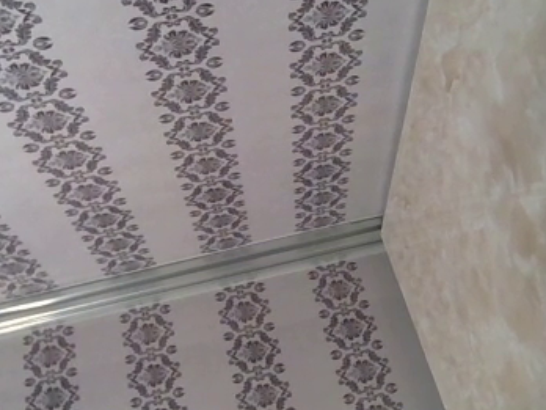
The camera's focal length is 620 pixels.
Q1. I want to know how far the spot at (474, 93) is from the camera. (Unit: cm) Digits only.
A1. 45.4

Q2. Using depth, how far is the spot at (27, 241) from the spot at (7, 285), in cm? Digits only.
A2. 11.1

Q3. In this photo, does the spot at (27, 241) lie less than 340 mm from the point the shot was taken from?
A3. no

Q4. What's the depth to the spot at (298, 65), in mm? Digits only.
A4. 593

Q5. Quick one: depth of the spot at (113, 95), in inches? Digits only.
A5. 22.5

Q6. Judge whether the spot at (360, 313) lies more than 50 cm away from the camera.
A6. yes

